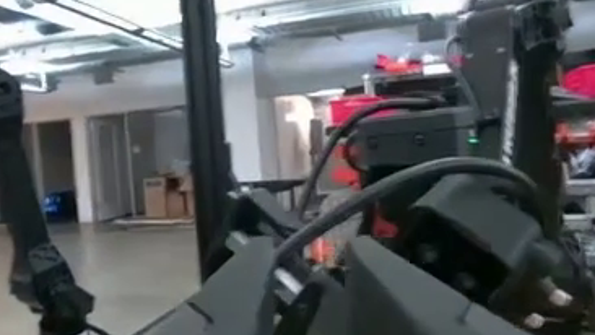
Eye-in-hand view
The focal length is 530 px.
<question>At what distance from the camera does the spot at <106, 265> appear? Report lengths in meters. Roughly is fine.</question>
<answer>Approximately 4.26 meters.</answer>
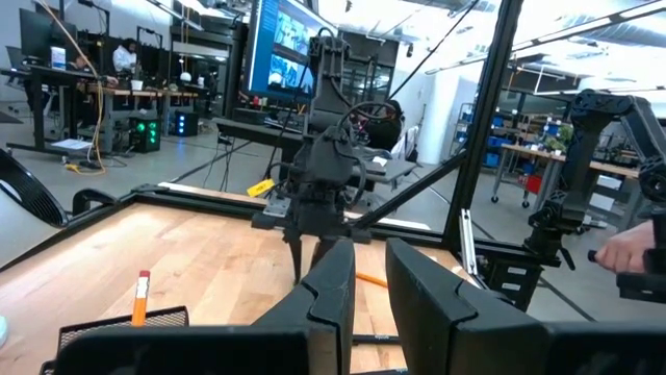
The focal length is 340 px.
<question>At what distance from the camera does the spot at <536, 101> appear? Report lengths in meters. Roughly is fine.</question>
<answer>Approximately 5.12 meters.</answer>
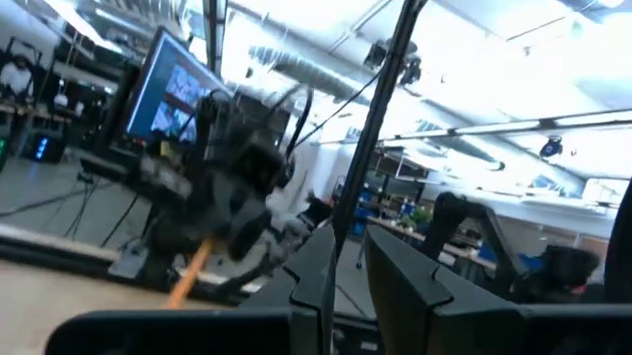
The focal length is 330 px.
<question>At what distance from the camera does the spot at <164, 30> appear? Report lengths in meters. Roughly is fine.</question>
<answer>Approximately 1.20 meters.</answer>
